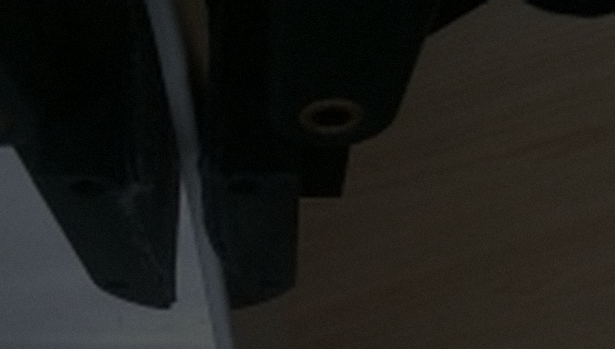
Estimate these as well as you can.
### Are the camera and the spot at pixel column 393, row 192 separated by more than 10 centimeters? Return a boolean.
True

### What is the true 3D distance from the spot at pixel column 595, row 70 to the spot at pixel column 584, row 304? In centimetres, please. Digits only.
10.3

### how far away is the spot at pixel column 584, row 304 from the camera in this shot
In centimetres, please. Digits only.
30.2

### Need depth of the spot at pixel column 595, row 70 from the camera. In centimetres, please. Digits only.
24.0

